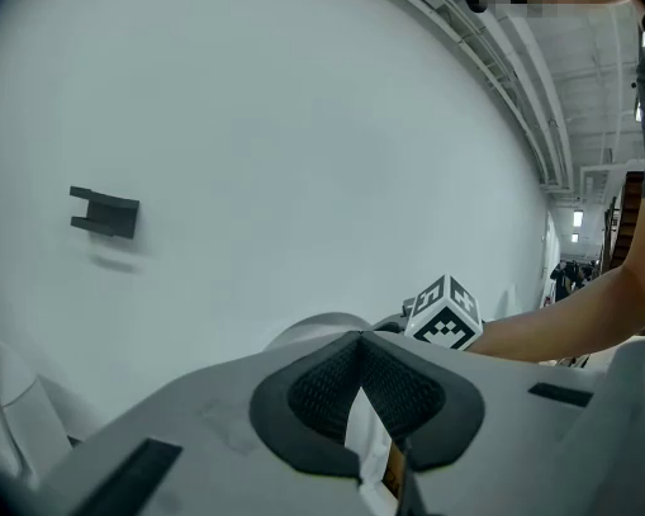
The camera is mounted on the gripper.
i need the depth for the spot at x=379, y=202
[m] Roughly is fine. 0.60 meters or so.
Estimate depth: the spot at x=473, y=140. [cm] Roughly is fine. The camera is 78 centimeters from the spot at x=473, y=140.
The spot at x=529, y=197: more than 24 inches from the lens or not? Yes
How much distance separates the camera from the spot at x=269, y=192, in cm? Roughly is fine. Approximately 48 centimeters.
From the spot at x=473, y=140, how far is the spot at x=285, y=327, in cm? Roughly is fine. Estimated: 131 centimeters.
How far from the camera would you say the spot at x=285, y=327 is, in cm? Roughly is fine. 31 centimeters.
